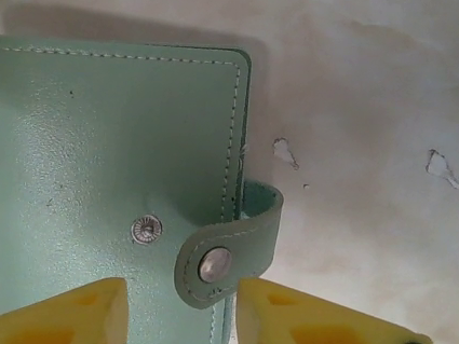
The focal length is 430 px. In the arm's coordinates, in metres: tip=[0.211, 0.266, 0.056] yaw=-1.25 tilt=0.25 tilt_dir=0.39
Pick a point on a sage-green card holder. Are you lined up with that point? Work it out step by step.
Sage-green card holder: pixel (104, 188)
Where the gripper would land: (182, 269)
Gap right in the picture ≈ -0.023 m
Gap up in the picture ≈ 0.015 m
Picture right, in the arm's axes = (cos(yaw), sin(yaw)) = (cos(-1.25), sin(-1.25)) = (0.315, -0.949)
Picture up, in the arm's axes = (-sin(yaw), cos(yaw)) = (0.949, 0.315)
Move = gap right × picture right + gap up × picture up = -0.023 × (0.315, -0.949) + 0.015 × (0.949, 0.315) = (0.007, 0.027) m
New position = tip + move = (0.211, 0.266) + (0.007, 0.027) = (0.218, 0.293) m
Length of the move = √(0.007² + 0.027²) = 0.028 m
Lined up (within 0.02 m)? 0.028 ≥ 0.02, so no
